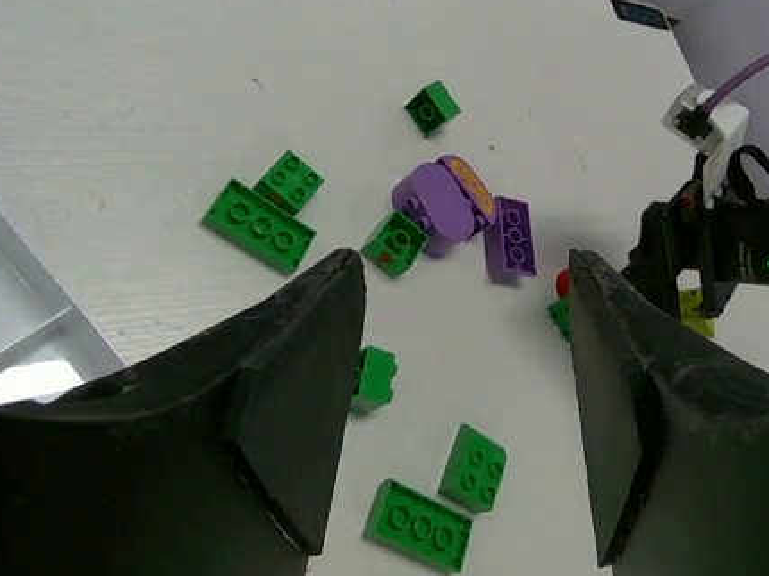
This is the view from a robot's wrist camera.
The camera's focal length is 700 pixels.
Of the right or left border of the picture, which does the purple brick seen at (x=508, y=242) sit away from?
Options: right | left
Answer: left
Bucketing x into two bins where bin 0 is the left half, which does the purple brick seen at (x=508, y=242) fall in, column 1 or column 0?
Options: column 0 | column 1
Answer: column 1
